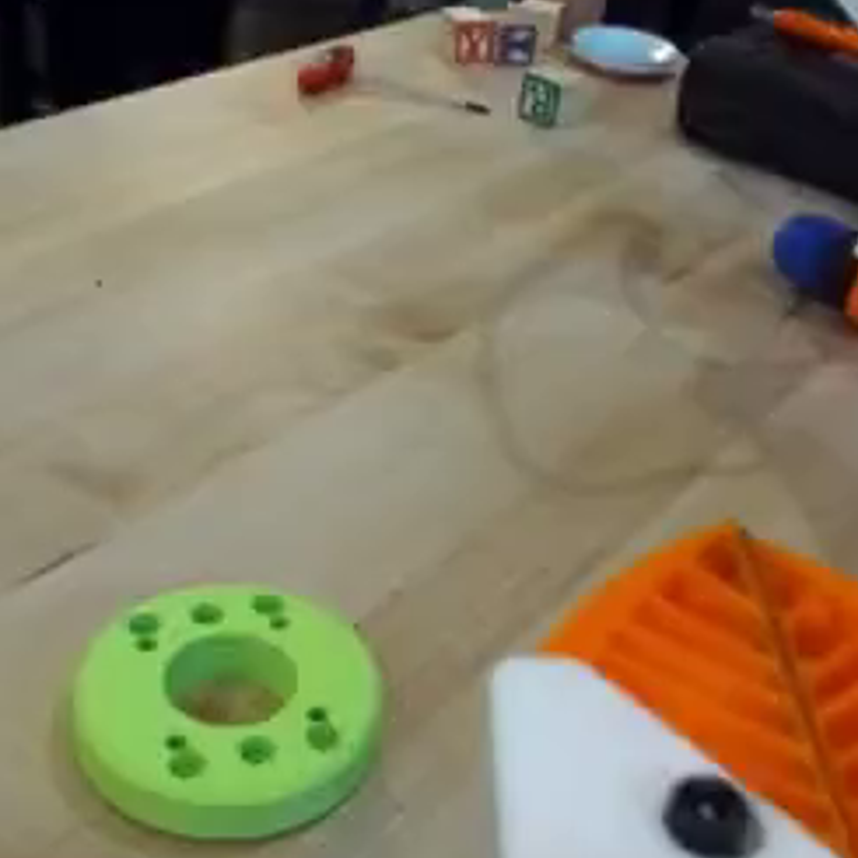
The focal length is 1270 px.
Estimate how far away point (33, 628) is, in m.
0.406
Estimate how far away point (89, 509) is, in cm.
45.8
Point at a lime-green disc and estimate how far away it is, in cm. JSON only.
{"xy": [222, 709], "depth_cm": 38.1}
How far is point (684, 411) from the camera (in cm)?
56.2
